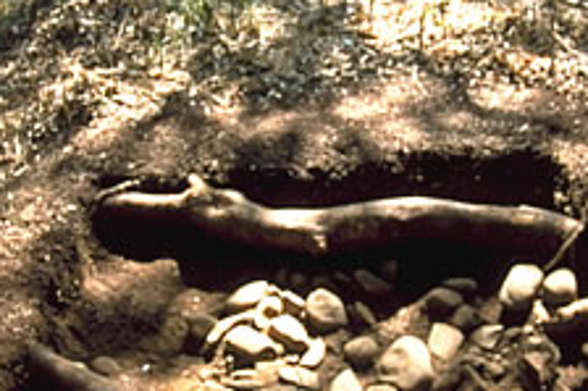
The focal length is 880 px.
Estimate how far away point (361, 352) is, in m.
3.36
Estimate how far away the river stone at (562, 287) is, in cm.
338.9
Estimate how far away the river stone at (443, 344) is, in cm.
335.2
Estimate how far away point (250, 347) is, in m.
3.36
